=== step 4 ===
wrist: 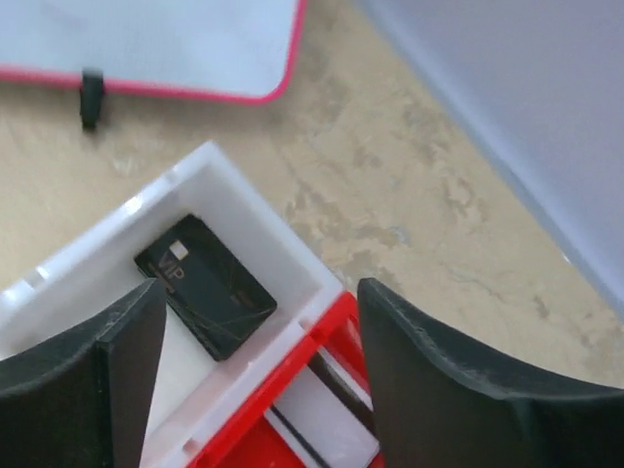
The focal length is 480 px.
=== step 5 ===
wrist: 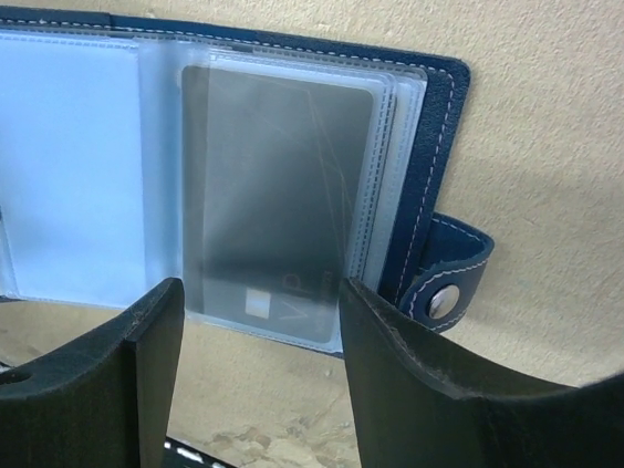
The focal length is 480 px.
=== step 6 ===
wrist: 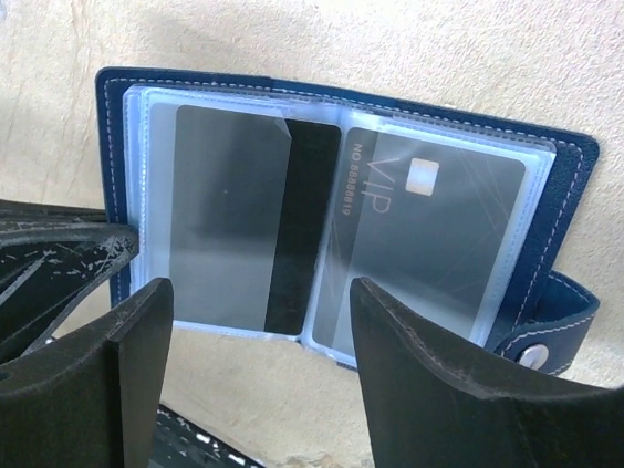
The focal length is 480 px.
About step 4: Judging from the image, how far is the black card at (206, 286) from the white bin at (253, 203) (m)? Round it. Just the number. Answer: 0.08
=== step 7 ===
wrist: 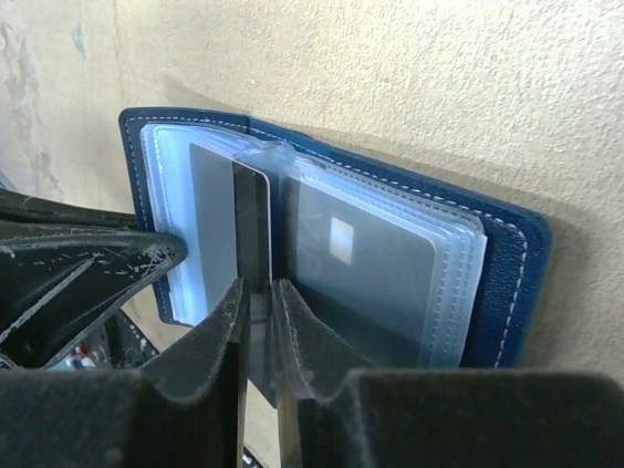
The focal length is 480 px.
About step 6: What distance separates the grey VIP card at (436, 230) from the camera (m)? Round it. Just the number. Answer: 0.16
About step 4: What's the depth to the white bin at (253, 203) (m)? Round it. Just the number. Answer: 0.28
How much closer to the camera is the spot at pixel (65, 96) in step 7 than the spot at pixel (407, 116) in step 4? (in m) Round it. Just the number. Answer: 0.17
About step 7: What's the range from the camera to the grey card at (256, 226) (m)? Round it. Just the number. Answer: 0.15
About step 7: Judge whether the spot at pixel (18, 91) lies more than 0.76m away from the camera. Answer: no
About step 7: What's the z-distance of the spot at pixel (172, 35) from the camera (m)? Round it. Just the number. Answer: 0.18
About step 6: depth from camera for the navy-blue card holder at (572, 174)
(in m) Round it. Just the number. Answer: 0.14
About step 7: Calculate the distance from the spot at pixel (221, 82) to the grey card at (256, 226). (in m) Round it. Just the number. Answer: 0.05
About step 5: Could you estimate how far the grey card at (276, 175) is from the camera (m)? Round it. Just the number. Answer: 0.14
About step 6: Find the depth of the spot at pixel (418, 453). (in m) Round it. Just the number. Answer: 0.08
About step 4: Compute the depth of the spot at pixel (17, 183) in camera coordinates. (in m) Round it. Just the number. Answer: 0.30
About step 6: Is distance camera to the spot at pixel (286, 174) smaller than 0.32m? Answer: yes
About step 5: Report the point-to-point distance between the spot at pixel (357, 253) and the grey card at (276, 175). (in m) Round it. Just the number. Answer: 0.03
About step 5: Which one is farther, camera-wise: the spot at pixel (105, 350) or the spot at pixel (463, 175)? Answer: spot at pixel (463, 175)
